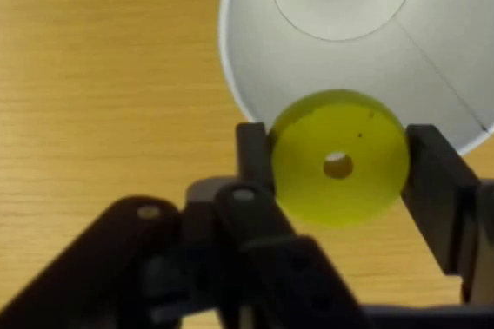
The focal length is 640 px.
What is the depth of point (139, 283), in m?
0.108
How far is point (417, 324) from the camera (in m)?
0.094
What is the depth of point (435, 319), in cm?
9.4
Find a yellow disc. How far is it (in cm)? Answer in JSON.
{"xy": [347, 200], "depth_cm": 16.0}
